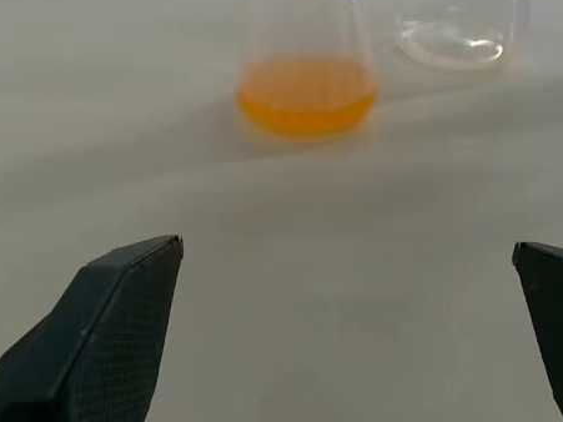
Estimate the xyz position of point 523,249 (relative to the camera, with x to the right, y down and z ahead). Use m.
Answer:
(0.050, 0.008, 0.099)

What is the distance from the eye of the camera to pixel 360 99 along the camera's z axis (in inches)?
10.51

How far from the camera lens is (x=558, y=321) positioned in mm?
80

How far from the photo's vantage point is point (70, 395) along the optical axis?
0.059 meters

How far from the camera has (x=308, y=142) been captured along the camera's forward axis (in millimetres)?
253

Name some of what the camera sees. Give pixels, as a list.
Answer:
- orange liquid [305, 95]

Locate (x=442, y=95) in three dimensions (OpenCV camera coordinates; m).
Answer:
(0.095, -0.068, 0.285)

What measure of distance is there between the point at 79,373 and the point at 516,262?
8.6 centimetres

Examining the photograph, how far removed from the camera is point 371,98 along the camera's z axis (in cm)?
27.4

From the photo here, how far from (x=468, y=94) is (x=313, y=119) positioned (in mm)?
101

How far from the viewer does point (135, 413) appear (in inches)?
2.96

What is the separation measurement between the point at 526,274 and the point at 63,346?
8.3 cm

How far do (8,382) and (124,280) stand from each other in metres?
0.020

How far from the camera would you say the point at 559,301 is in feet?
0.265

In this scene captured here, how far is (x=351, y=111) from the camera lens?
262mm
